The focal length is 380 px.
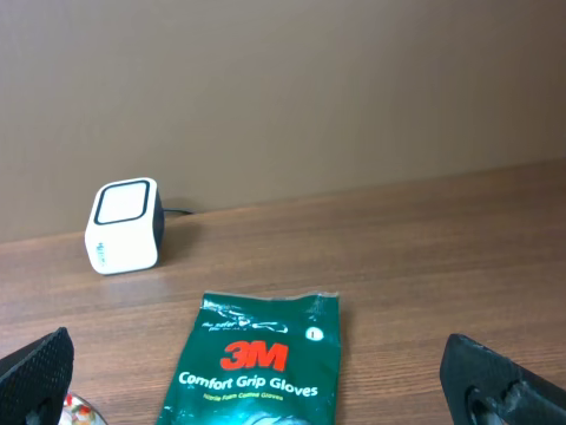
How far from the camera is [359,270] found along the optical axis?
44.0 cm

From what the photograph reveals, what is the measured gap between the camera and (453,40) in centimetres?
55.7

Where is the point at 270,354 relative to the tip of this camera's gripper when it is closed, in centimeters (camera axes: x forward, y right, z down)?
(22.1, -0.4, 8.3)

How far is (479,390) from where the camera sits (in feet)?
0.27

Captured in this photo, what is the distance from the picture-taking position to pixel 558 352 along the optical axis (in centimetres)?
31.3

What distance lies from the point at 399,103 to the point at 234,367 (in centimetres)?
45.7

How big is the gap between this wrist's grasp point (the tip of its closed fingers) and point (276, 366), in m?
0.23

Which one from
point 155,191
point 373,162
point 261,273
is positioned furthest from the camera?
point 373,162

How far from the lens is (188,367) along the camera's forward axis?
0.31 m

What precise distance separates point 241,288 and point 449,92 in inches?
16.85

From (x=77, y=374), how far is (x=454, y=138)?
0.60 meters

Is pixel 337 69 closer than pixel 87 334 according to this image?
No

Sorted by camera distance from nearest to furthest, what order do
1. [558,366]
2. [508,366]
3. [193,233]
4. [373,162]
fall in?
1. [508,366]
2. [558,366]
3. [193,233]
4. [373,162]

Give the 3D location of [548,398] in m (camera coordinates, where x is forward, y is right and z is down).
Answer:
(0.066, 0.044, 0.031)

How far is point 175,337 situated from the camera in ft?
1.22

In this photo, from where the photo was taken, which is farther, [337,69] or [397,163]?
[397,163]

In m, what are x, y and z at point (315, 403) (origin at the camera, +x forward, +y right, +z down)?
(0.278, 0.023, 0.138)

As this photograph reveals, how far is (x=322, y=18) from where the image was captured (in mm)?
527

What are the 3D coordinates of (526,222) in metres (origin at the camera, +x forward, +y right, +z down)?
(0.492, 0.301, 0.013)

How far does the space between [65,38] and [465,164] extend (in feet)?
2.08

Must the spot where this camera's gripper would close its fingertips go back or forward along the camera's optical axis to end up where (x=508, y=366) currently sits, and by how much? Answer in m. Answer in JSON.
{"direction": "back", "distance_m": 0.018}

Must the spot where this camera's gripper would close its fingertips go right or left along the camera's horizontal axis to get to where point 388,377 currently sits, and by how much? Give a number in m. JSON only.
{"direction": "right", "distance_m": 0.090}

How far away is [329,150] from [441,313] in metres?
0.32

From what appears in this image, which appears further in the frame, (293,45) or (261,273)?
(293,45)

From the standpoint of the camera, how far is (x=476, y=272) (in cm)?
41.5

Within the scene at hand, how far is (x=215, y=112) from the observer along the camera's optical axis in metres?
0.57

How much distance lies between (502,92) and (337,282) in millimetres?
412
